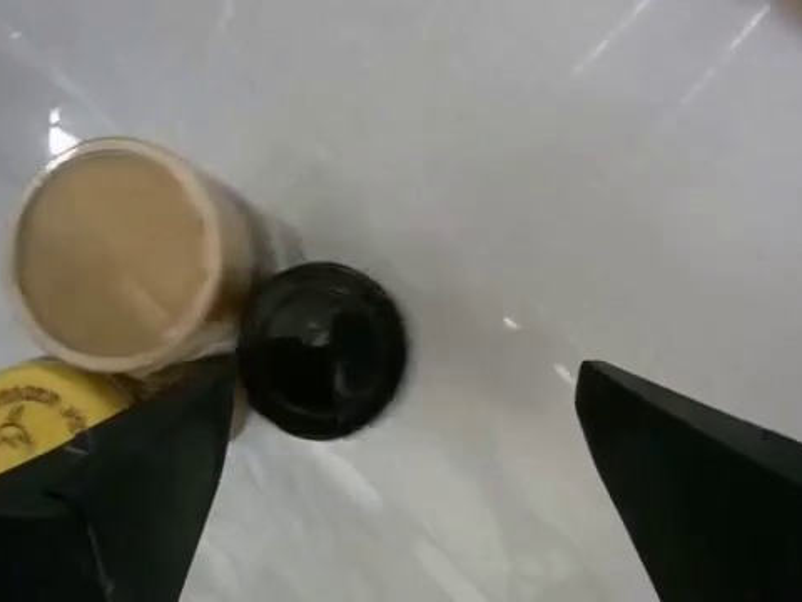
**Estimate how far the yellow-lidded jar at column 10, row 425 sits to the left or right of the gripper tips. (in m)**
left by 0.103 m

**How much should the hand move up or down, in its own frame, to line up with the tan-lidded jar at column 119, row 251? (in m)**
up by 0.020 m

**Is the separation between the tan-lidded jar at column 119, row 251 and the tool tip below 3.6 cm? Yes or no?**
no

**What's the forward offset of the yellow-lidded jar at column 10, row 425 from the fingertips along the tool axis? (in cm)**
2.1 cm

